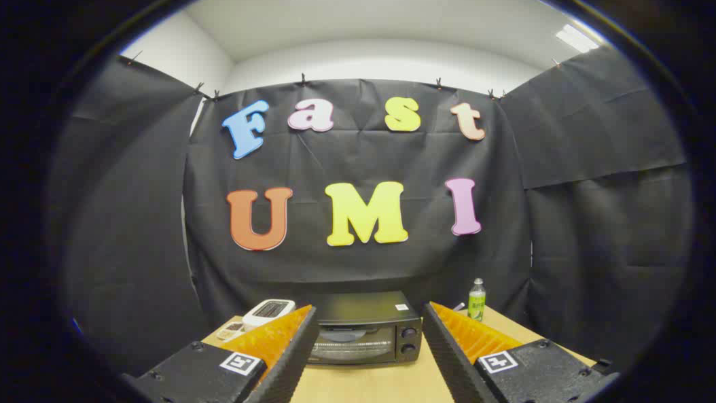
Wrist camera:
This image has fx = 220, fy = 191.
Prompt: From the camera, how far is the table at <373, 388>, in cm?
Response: 33.8 centimeters

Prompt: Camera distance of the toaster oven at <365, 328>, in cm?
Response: 42.3 centimeters

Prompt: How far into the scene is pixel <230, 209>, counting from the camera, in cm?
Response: 91.6 centimeters

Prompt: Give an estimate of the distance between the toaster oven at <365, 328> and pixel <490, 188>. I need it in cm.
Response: 96.3 centimeters

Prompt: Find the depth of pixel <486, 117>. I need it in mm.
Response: 1100 millimeters

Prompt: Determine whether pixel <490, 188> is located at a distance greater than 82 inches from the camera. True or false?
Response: false

